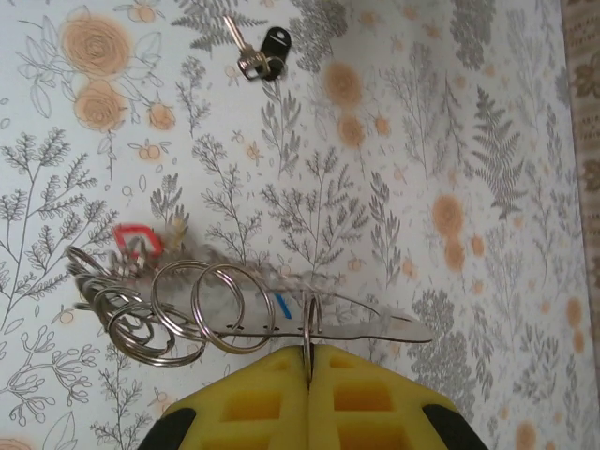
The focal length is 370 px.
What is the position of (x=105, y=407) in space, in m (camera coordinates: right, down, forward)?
(-0.125, 0.115, 0.229)

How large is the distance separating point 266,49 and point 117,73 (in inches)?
4.54

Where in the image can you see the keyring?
[307,334]

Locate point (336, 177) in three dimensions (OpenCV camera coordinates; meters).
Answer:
(0.029, -0.041, 0.321)

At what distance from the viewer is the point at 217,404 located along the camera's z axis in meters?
0.07

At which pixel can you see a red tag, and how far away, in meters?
(132, 235), 0.242 meters

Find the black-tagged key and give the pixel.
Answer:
(263, 52)

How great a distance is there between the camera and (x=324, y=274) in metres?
0.31

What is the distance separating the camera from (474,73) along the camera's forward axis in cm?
41.9

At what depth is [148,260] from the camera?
0.24m

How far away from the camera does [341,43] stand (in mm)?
333

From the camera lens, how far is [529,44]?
476 millimetres

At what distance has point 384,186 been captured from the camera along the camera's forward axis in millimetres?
346

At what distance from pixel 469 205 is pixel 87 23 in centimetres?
37.9

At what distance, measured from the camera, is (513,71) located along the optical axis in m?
0.46

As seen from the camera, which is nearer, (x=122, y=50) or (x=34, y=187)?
(x=34, y=187)

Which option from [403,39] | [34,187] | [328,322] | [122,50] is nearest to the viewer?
[34,187]

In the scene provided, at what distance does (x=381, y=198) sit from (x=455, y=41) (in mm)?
215

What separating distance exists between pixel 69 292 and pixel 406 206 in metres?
0.28
